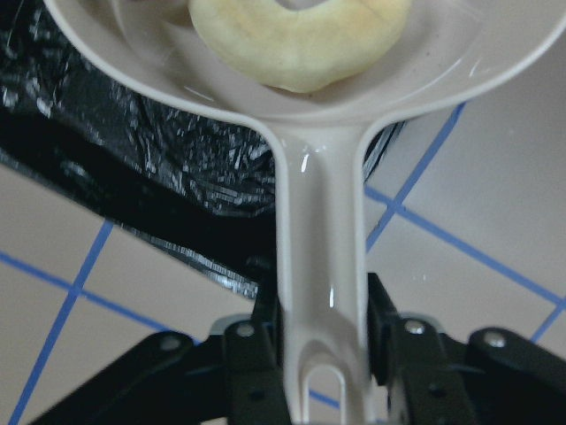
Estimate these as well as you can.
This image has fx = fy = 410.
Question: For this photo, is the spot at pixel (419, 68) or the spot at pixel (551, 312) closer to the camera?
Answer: The spot at pixel (419, 68)

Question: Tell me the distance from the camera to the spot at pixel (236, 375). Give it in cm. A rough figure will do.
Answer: 9 cm

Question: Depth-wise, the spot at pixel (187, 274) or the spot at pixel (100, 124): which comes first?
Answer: The spot at pixel (100, 124)

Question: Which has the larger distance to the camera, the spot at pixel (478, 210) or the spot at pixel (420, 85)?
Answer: The spot at pixel (478, 210)

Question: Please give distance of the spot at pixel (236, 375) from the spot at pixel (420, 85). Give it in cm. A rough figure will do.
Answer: 15 cm

